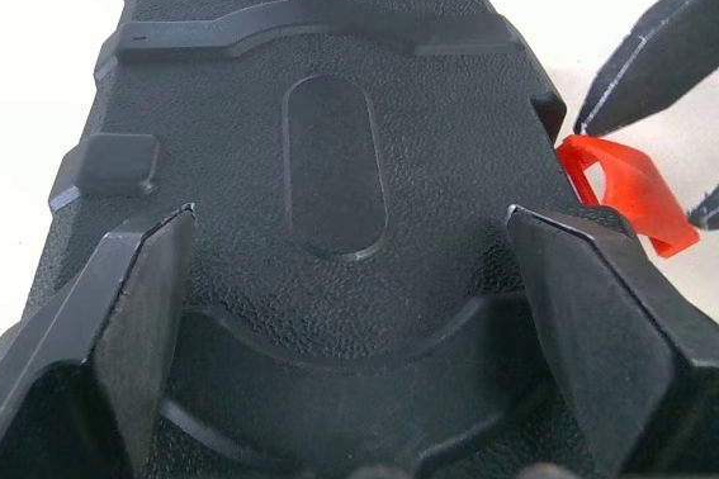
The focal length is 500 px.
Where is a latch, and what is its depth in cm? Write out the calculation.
Location: (623, 189)
Opposite edges: (563, 141), (699, 237)
Size in pixels = sqrt((699 - 563)^2 + (237 - 141)^2) = 166 px
Real size ≈ 3.8 cm
Depth = focal length * real size / size in pixels = 500 * 3.8 / 166 = 11.4 cm
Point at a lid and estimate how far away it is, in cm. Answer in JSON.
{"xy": [334, 145], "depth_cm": 11.8}
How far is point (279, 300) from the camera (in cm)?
9.6
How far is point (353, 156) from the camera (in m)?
0.116
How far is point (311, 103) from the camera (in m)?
0.127
